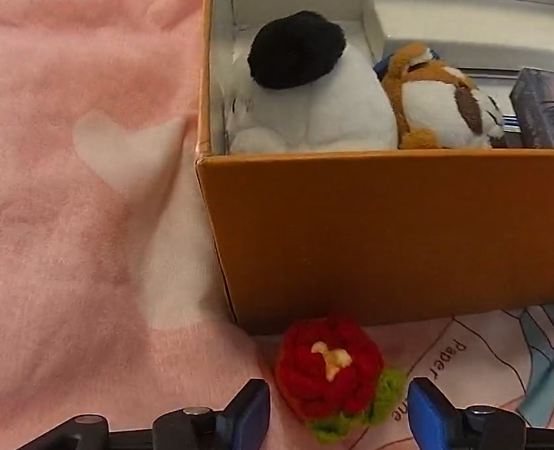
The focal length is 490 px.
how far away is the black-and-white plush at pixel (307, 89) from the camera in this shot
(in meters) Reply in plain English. The camera sees the black-and-white plush at pixel (307, 89) at a depth of 0.164 m.
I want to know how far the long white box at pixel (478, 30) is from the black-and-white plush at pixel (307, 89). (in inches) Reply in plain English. In the real scene, the long white box at pixel (478, 30) and the black-and-white plush at pixel (307, 89) are separated by 6.5 in, point to point.
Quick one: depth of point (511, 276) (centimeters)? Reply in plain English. Relative to the camera, point (511, 276) sits at a depth of 17.0 cm.
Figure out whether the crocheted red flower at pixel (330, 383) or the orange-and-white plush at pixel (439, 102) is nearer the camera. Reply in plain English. Between the orange-and-white plush at pixel (439, 102) and the crocheted red flower at pixel (330, 383), the one closer to the camera is the crocheted red flower.
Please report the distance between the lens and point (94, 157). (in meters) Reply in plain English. The depth of point (94, 157) is 0.171 m.
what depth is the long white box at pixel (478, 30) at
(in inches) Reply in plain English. The distance between the lens and the long white box at pixel (478, 30) is 10.4 in.
